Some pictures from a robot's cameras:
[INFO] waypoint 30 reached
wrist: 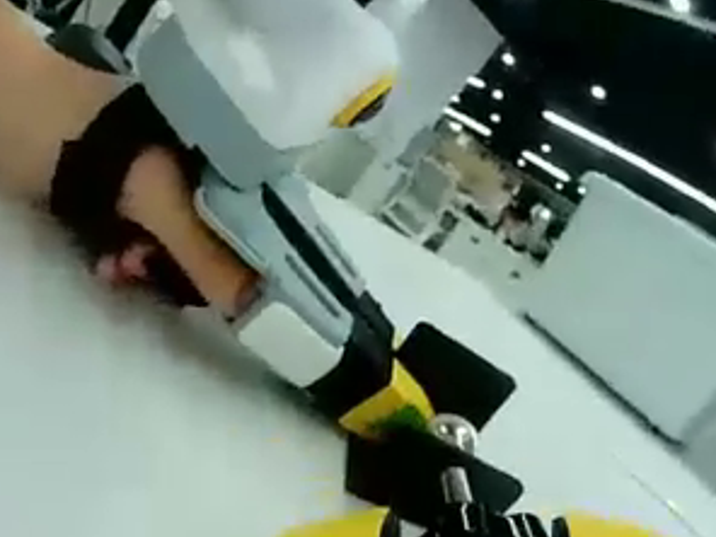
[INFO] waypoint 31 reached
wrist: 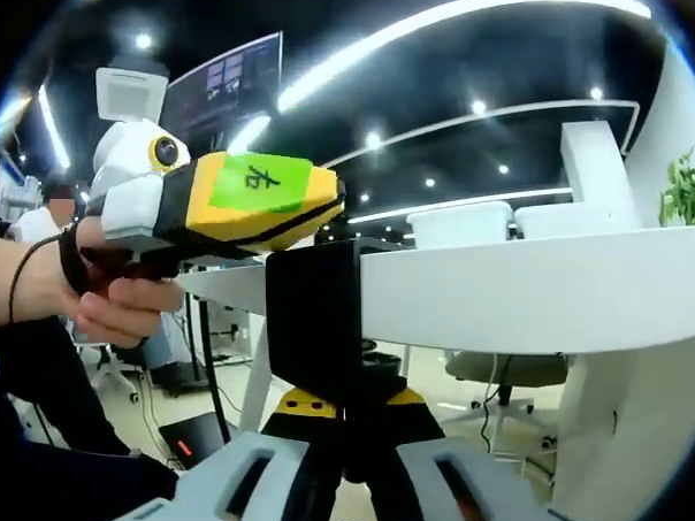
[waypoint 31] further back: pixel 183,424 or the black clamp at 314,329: pixel 183,424
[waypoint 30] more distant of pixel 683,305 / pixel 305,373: pixel 683,305
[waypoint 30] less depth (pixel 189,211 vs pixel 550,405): pixel 189,211
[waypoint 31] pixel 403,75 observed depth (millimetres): 2104
